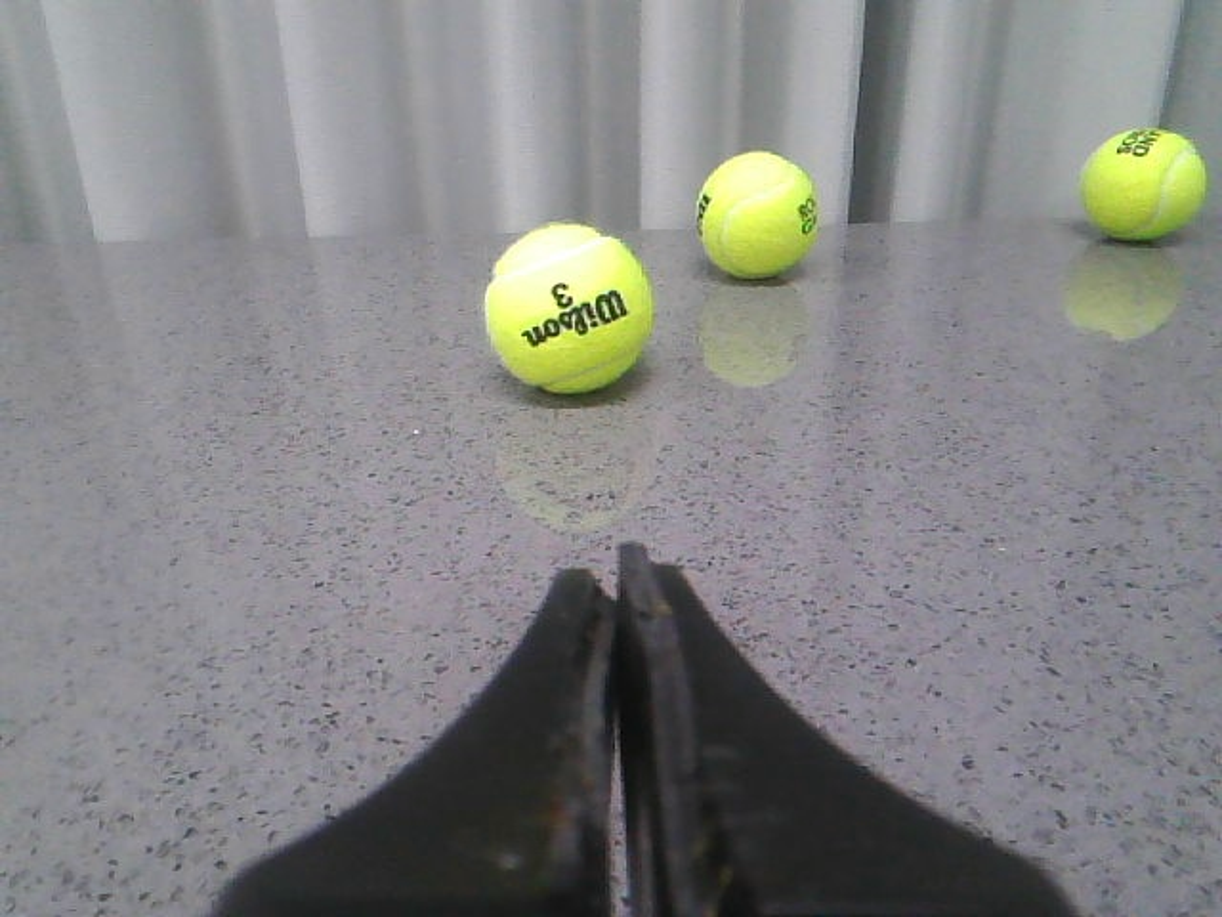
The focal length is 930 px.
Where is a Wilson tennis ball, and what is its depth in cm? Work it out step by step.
Location: (757, 209)
Opposite edges: (757, 151), (757, 277)
Apparent size = 277 - 151 = 126 px
Real size ≈ 6.9 cm
Distance from the camera = focal length · real size / apparent size = 930 · 6.9 / 126 = 50.9 cm
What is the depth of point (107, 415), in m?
0.393
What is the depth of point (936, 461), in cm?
33.2
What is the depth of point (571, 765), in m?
0.074
